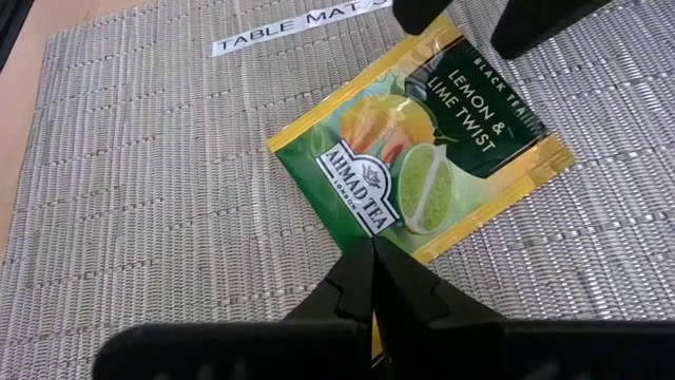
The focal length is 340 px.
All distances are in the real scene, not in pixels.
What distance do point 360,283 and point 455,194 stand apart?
0.147 ft

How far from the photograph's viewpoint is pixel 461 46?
0.362 feet

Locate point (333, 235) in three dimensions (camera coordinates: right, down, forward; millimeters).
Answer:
(-2, 14, 106)

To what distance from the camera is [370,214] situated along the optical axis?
104mm

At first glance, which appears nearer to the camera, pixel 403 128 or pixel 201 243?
pixel 403 128

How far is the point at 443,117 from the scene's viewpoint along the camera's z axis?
10.4cm

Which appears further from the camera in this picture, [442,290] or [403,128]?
[403,128]

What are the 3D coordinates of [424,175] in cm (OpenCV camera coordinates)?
(2.5, -0.4, 10.1)

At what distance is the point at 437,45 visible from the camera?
11.2cm

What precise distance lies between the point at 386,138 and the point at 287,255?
49 mm

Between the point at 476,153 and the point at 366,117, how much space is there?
1.37 inches

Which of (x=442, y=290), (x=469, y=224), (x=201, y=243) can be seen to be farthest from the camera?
(x=201, y=243)

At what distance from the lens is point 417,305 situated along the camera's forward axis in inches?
2.48

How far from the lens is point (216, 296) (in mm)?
115

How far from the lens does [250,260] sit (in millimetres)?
111

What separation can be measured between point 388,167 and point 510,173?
0.04 metres

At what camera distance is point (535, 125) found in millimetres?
101

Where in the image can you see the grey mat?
[137, 190]
